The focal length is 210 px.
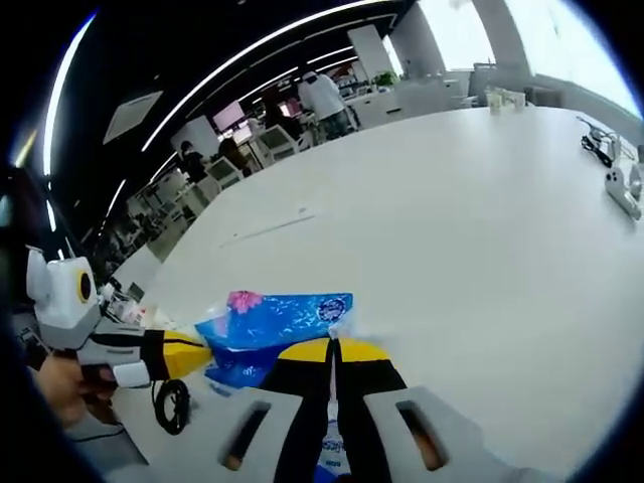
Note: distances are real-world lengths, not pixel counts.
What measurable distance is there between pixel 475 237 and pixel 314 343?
0.237m

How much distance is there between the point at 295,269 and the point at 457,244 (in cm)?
23.4

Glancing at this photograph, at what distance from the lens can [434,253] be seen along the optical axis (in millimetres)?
240

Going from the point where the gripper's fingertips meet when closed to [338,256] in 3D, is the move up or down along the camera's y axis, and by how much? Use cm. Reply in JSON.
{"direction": "up", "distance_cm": 3.9}

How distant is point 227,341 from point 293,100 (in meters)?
3.338

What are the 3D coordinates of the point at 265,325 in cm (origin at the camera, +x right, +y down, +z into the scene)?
(-5.7, 6.8, 16.5)

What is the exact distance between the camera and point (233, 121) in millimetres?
2685

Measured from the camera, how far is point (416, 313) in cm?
19.6

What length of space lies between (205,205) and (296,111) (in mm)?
2511

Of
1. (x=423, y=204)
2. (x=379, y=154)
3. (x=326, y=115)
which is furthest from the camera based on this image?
(x=326, y=115)

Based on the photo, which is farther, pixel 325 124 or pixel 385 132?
pixel 325 124

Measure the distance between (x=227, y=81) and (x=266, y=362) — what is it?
572.3 centimetres

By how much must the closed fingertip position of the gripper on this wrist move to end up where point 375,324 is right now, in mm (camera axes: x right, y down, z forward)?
(34, 27, 79)

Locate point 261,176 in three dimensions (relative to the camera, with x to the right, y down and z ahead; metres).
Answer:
(-0.320, -0.310, 0.888)

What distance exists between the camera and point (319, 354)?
0.089 meters

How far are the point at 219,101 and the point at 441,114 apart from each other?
18.898 ft

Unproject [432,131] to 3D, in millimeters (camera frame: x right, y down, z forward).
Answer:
(318, -361, 550)

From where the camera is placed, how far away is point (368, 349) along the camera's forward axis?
0.093m

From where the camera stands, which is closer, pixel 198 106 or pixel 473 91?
pixel 473 91

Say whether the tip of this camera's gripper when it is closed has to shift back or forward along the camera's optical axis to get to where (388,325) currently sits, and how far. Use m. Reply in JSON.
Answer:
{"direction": "forward", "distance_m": 0.072}

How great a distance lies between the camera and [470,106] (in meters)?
1.131

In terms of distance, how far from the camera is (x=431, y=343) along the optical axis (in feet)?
0.546

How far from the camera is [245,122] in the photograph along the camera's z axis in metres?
2.877

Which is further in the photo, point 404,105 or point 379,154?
point 404,105

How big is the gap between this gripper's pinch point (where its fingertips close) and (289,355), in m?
0.051

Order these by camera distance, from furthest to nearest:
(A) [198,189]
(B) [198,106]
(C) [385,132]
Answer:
1. (B) [198,106]
2. (A) [198,189]
3. (C) [385,132]

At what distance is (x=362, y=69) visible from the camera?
3.794 m
